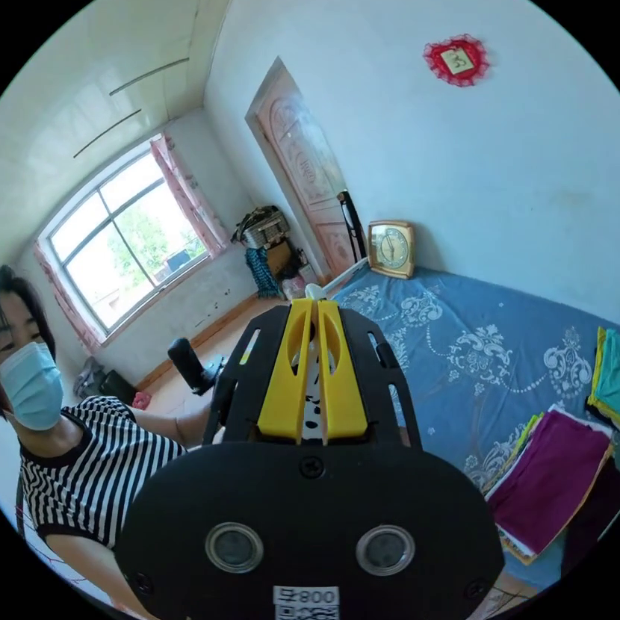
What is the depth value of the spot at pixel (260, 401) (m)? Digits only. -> 0.07
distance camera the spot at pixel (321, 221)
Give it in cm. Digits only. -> 223
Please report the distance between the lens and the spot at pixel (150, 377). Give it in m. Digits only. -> 3.14
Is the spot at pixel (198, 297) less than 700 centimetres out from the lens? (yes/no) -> yes
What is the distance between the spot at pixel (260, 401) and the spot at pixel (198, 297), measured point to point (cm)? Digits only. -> 368
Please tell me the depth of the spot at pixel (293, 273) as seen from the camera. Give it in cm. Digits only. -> 297
